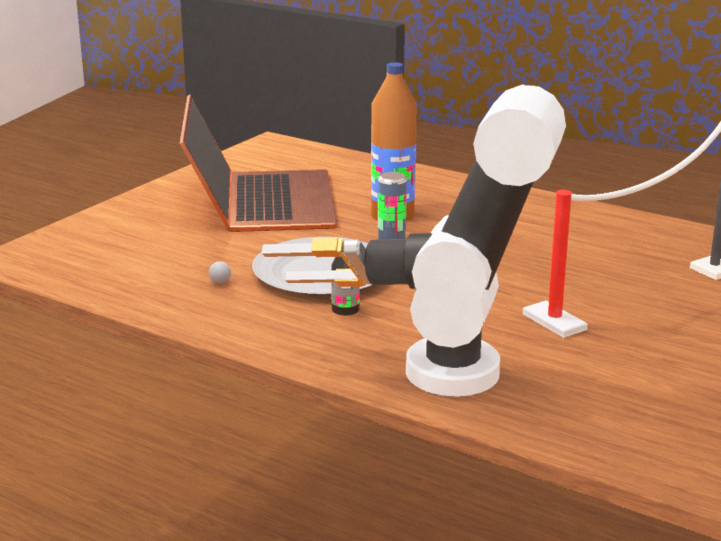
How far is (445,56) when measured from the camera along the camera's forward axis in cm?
547.1

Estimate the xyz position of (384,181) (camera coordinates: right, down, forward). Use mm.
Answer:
(45, -166, 2269)

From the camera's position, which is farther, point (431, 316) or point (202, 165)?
point (202, 165)

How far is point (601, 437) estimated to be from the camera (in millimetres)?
1703

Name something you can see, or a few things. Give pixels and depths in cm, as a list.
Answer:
- bottle (394,135): 235.2 cm
- laptop (256,189): 256.2 cm

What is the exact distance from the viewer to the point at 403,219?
90.74 inches

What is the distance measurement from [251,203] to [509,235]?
878mm

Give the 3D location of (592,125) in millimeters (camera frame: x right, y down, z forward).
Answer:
(1023, -637, 5363)

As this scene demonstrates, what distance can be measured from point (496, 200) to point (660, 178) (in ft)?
1.564

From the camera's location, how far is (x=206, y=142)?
2527mm

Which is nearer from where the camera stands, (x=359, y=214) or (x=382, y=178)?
(x=382, y=178)

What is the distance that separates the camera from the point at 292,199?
2.512 meters

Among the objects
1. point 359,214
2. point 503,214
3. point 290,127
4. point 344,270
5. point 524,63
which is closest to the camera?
point 503,214

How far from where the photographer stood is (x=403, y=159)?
237.5cm

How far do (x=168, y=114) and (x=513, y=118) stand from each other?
14.105ft

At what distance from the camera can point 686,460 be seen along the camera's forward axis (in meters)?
1.652

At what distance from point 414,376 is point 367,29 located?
6.906 feet

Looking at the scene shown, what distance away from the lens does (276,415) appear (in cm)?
326.3
